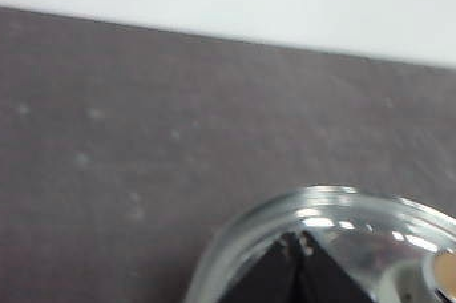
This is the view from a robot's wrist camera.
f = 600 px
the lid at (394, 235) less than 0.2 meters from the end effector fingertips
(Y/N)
N
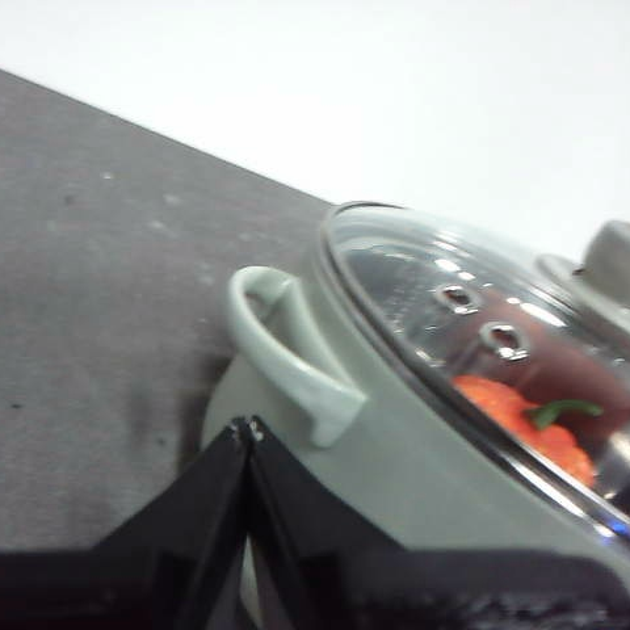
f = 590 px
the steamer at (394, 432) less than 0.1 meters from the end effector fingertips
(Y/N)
Y
